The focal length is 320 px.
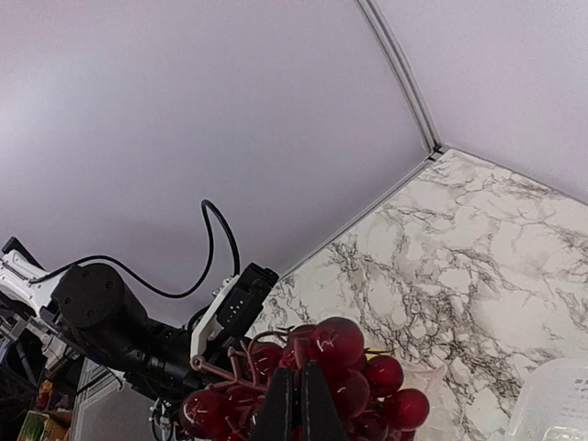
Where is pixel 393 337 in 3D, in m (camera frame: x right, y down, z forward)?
(0.156, 0.173, 0.421)

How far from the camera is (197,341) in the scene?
221 millimetres

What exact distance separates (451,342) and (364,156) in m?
0.457

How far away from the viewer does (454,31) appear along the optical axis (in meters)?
0.423

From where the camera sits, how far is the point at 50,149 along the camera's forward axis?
0.491 metres

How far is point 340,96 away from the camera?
0.628 meters

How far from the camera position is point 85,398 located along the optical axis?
735 mm

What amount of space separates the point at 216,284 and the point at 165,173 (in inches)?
11.19

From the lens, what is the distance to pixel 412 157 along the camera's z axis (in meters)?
0.737

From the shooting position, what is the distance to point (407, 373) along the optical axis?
366 mm

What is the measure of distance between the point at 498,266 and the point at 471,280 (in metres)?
0.046

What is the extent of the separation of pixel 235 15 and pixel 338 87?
0.258 metres

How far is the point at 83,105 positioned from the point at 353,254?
0.592m

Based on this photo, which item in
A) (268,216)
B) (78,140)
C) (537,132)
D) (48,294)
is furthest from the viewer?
(268,216)

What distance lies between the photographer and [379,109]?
26.24 inches

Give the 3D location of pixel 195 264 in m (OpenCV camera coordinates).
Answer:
(-0.202, 0.101, 0.680)

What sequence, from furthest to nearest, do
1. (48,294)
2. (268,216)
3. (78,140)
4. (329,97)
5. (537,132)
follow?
(268,216)
(329,97)
(78,140)
(537,132)
(48,294)

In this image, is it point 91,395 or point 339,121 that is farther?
point 91,395

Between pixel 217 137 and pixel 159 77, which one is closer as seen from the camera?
pixel 159 77

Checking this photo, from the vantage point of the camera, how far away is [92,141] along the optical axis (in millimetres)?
515

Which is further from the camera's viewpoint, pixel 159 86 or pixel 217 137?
pixel 217 137

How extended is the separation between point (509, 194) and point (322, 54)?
0.447m

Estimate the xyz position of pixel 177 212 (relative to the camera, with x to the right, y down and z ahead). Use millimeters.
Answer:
(-222, -12, 623)
